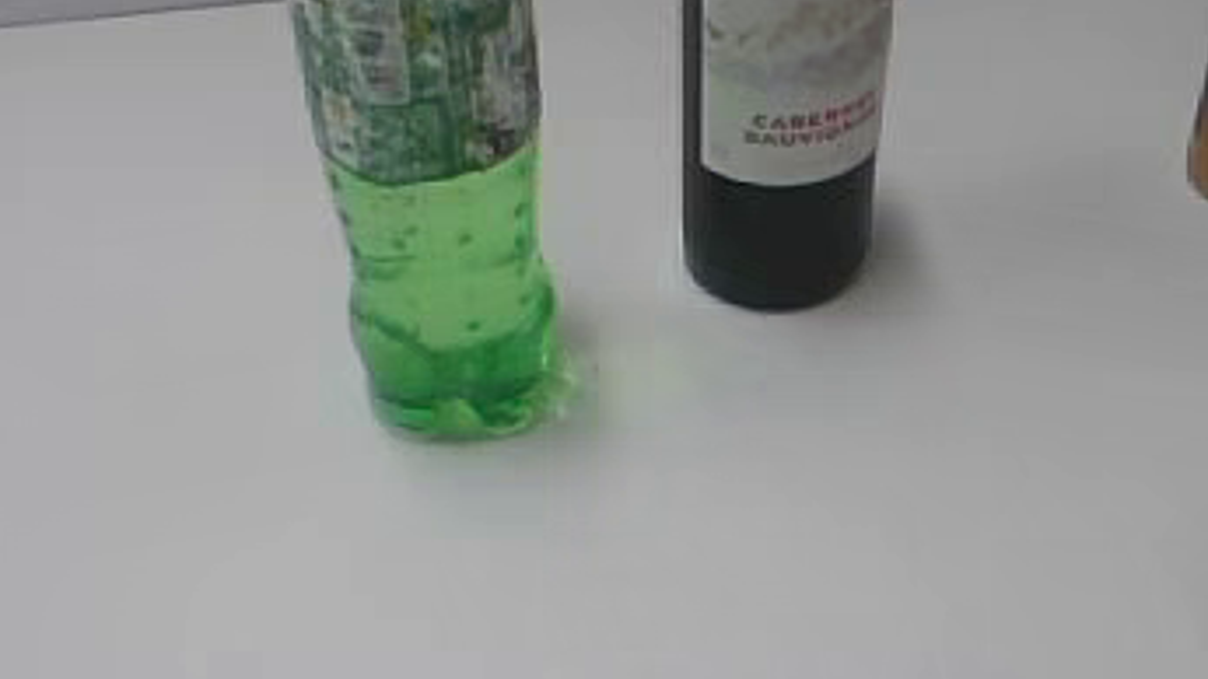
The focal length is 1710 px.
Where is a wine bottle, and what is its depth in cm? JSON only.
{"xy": [789, 26], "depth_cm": 46.1}
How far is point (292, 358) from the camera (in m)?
0.54
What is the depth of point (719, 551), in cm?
47.6
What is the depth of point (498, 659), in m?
0.45
